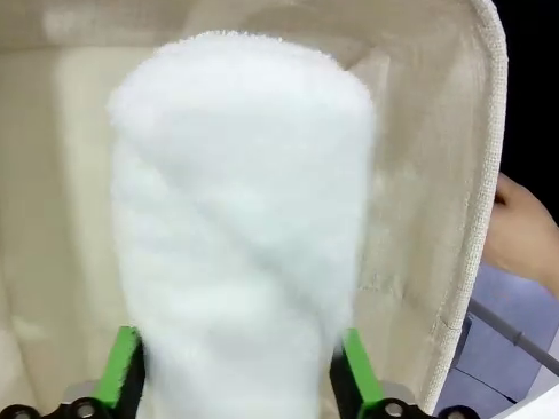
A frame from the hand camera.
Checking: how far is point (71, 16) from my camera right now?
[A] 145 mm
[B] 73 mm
A
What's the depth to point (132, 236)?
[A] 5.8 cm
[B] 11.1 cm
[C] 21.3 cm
B
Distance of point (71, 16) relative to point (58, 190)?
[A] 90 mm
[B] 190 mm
A
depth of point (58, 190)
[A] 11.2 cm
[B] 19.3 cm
B
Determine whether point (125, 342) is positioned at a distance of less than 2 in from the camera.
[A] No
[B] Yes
A
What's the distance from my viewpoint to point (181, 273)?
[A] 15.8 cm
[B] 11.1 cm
B
